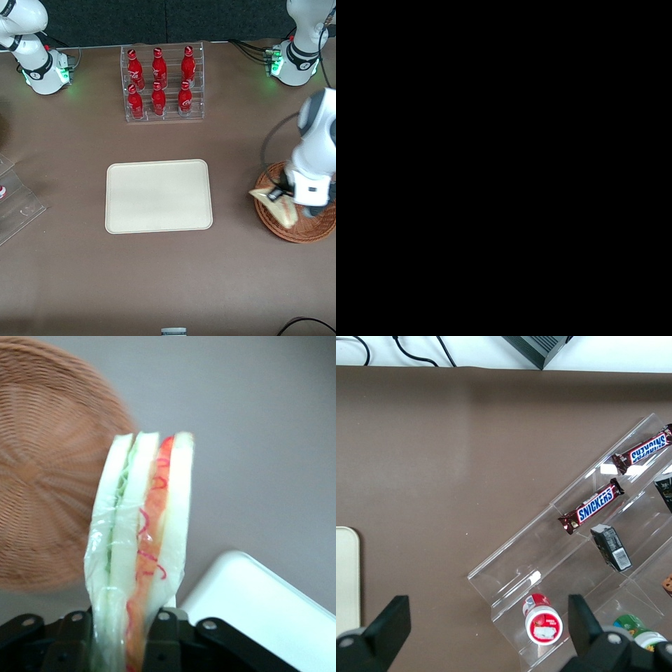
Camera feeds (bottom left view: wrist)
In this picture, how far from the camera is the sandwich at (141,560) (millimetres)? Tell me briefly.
Around 119 mm.
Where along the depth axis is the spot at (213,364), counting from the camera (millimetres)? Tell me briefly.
Close to 375 mm.
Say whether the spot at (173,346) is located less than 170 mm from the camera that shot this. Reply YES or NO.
NO.
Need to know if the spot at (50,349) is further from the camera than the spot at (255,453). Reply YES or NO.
NO.
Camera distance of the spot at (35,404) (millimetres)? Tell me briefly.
That's 342 mm.
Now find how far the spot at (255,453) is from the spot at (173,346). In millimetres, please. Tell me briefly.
My estimate is 185 mm.
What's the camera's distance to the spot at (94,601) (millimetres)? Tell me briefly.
It's roughly 115 mm from the lens.
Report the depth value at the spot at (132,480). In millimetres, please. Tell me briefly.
133 mm.
